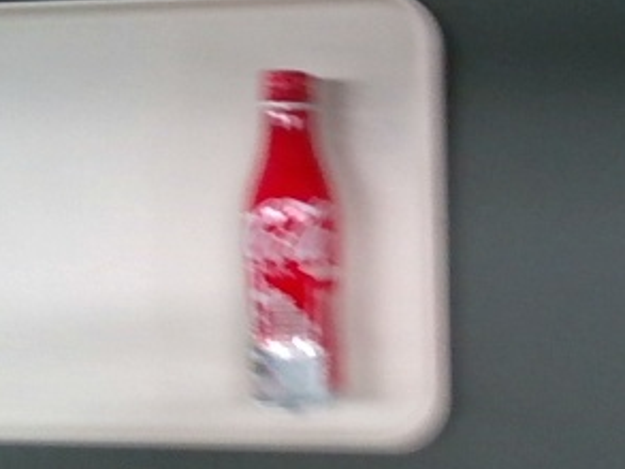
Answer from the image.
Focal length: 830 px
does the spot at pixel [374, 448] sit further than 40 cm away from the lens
Yep
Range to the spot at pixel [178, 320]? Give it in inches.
Approximately 20.5 in
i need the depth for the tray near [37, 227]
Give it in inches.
Approximately 21.2 in
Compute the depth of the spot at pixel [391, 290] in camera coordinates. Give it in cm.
Approximately 48.8 cm
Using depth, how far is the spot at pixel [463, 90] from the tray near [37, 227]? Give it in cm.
Approximately 27.4 cm
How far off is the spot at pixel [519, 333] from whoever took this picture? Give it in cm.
Approximately 47.4 cm
